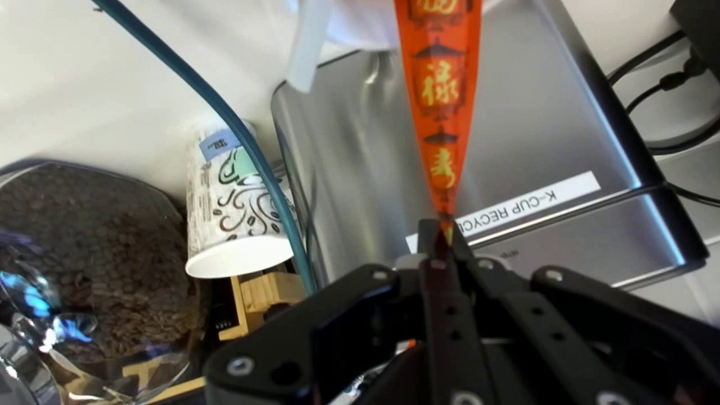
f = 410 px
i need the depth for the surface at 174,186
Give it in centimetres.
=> Close to 42.1 cm.
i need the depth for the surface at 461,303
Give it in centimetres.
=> Close to 9.9 cm.
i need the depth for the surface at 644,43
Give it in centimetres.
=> Close to 42.0 cm.
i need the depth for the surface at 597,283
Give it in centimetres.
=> Close to 11.6 cm.
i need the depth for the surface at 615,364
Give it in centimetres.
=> Close to 10.2 cm.
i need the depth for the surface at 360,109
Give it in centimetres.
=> Close to 29.5 cm.
